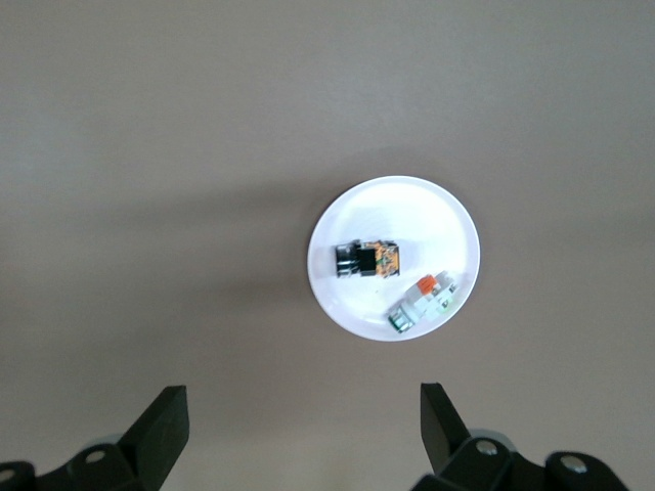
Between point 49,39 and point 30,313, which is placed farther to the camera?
point 30,313

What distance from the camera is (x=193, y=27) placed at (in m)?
0.381

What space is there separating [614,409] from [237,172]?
0.544 metres

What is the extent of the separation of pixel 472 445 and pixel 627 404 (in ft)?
1.752

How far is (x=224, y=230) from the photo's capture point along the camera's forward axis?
43.1 cm

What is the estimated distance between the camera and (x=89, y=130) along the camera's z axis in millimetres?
403

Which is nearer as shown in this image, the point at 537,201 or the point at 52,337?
the point at 537,201

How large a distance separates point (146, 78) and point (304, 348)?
33.4 cm

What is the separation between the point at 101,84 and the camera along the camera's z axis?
392 millimetres

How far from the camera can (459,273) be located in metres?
0.436

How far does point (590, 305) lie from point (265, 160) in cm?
40.7

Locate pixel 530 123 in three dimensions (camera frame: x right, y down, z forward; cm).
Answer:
(20.8, -12.9, 40.8)

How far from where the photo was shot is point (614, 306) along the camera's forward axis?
46.0 centimetres

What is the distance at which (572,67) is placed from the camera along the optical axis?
394 millimetres

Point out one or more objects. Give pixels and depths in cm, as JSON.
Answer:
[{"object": "white plate", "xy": [430, 230], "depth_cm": 43.0}]

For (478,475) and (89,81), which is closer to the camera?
(478,475)

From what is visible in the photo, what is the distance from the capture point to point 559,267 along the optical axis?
447 mm

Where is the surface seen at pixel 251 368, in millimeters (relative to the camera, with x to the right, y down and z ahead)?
(-94, 146, 473)
